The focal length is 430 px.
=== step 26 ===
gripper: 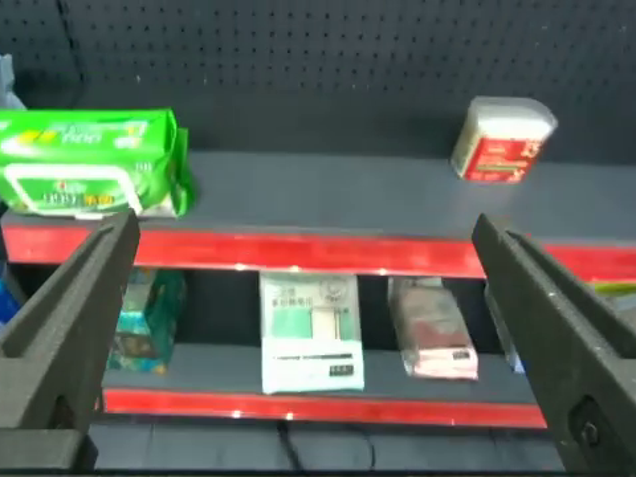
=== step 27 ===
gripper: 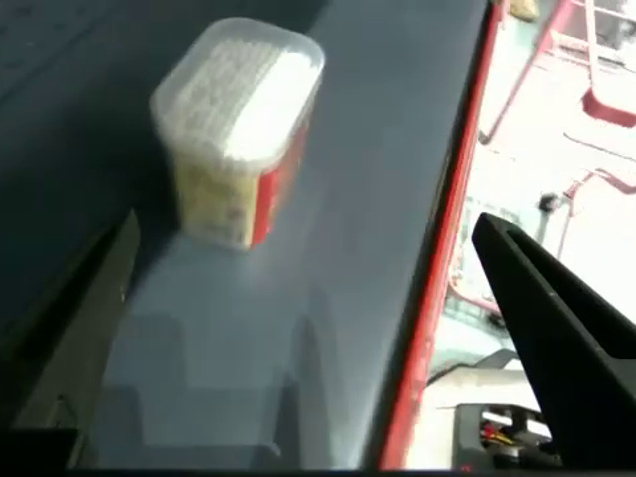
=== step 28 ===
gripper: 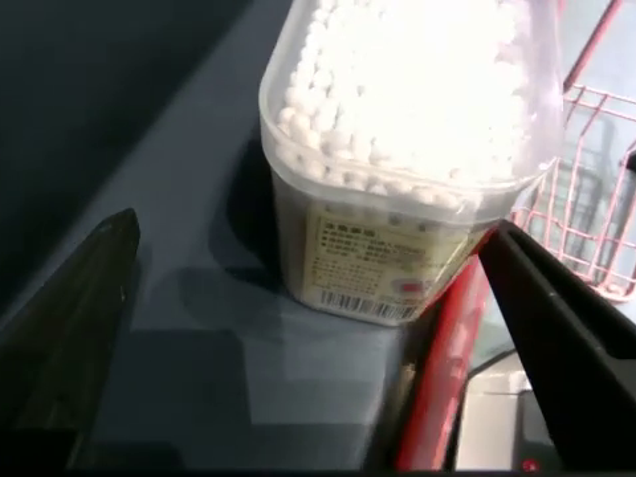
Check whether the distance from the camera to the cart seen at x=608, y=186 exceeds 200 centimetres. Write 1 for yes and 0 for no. 0
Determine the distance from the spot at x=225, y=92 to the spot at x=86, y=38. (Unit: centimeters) 9.7 centimetres
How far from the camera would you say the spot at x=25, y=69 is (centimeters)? 22.1 centimetres
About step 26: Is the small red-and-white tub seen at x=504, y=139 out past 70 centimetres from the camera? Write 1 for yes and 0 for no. 0
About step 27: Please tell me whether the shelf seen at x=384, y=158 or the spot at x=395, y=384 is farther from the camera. the shelf seen at x=384, y=158
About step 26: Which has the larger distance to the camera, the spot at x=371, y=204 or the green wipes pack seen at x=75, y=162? the spot at x=371, y=204
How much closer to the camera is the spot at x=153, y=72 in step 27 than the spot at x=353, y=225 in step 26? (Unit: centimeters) 15.1 centimetres
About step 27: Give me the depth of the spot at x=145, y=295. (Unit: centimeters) 22.1 centimetres
